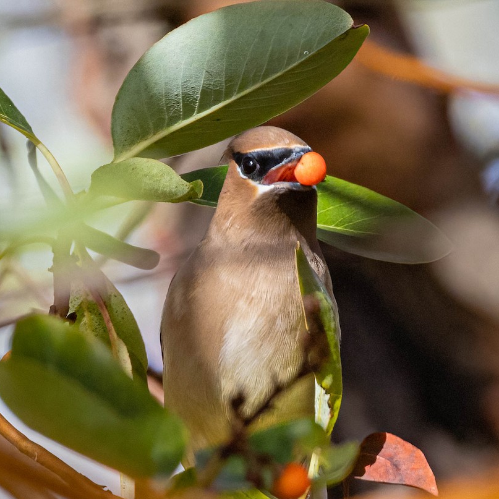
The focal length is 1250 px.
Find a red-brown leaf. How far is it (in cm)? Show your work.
Position in the image: (393, 463)
Edge pixels: (359, 449), (434, 478)
Span in the image = √((434 - 359)² + (478 - 449)²) = 80 px
Actual span ≈ 2.0 cm
Depth = focal length · actual span / span in the image = 1250 · 2.0 / 80 = 31.2 cm
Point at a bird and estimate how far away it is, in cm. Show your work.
Position in the image: (244, 295)
Edge pixels: (190, 464), (279, 129)
Span in the image = √((279 - 190)² + (464 - 129)²) = 347 px
Actual span ≈ 10.8 cm
Depth = focal length · actual span / span in the image = 1250 · 10.8 / 347 = 38.9 cm
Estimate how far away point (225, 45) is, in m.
0.32
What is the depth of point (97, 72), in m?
0.54
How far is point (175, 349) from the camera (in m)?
0.39
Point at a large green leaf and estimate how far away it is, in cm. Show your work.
Position in the image: (354, 220)
Edge pixels: (180, 175), (449, 247)
Span in the image = √((449 - 180)² + (247 - 175)²) = 278 px
Actual span ≈ 8.2 cm
Depth = focal length · actual span / span in the image = 1250 · 8.2 / 278 = 36.9 cm
